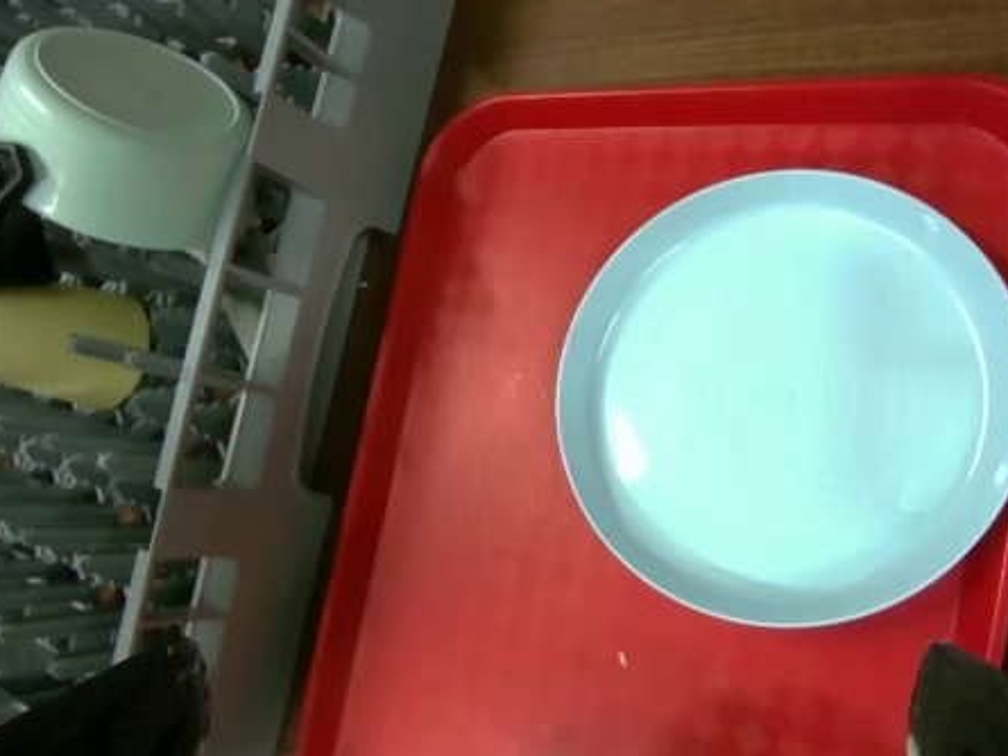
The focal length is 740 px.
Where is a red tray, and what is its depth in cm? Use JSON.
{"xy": [524, 682], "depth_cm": 34.3}
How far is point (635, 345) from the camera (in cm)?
33.7
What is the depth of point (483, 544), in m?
0.36
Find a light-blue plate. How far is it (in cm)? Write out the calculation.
Location: (796, 383)
Opposite edges: (795, 173), (795, 625)
Apparent size = 625 − 173 = 452 px
True size ≈ 18.3 cm
Depth = focal length × true size / apparent size = 740 × 18.3 / 452 = 30.0 cm
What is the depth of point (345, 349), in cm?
39.9
